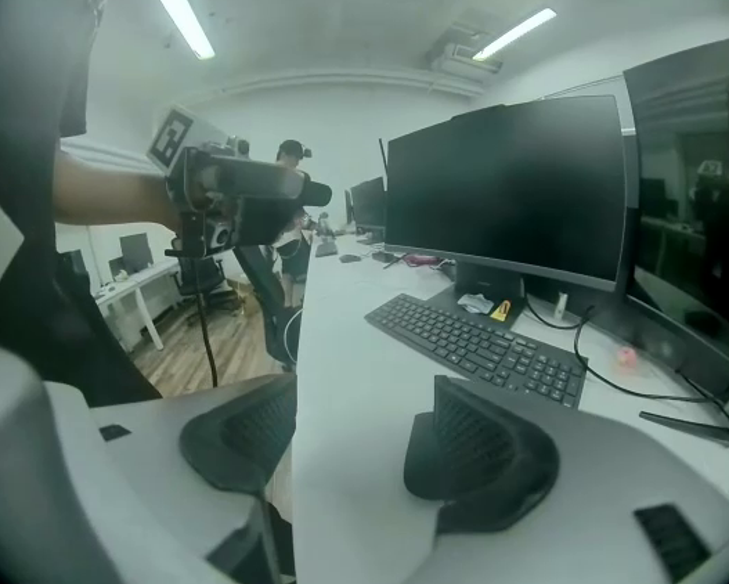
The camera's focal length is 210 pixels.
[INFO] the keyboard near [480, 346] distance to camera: 33 cm.
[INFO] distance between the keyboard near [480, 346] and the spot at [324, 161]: 297 cm.
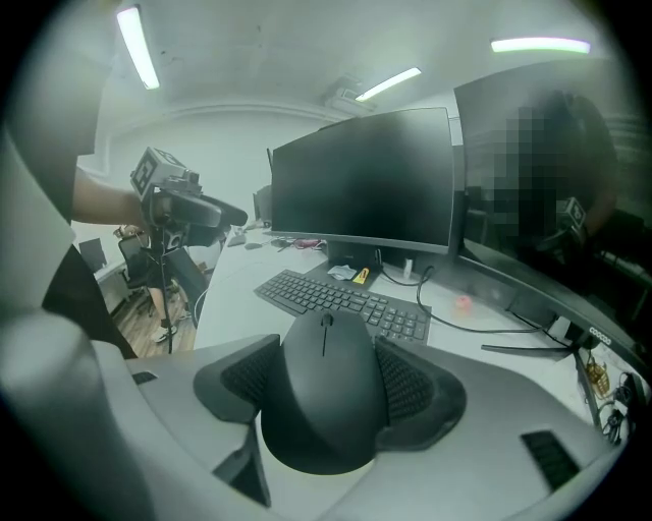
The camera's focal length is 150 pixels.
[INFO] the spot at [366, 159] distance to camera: 32 cm.
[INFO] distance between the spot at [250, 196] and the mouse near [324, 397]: 299 cm.
